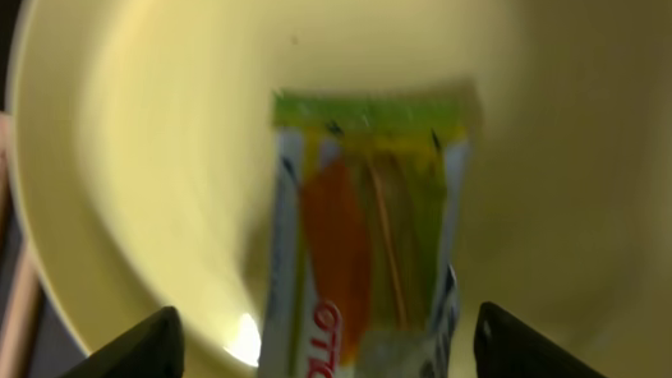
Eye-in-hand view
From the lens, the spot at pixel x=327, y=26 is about 12 cm away.
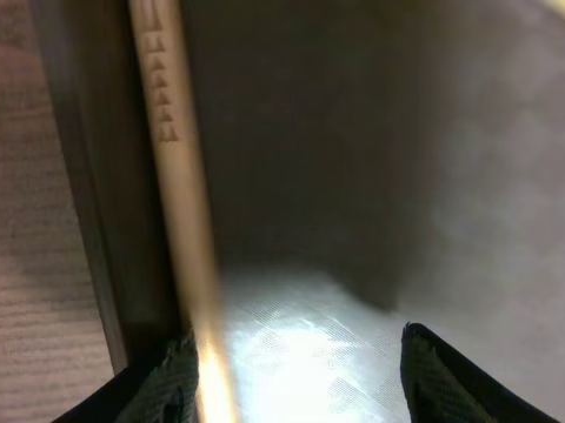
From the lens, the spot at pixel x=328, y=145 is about 9 cm away.
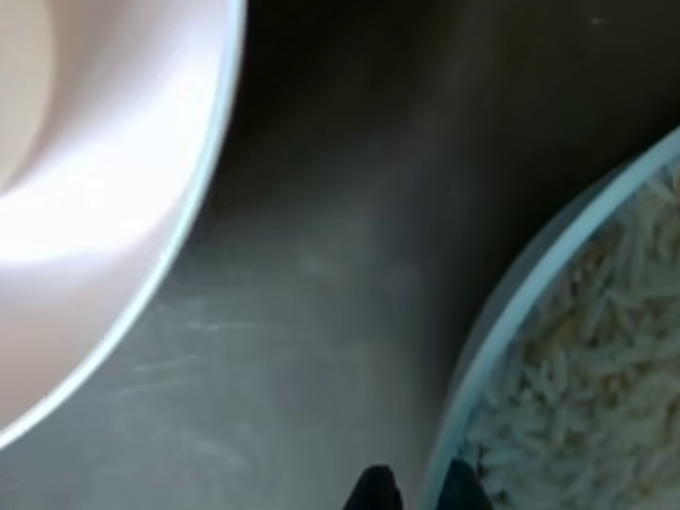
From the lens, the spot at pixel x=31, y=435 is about 14 cm away.
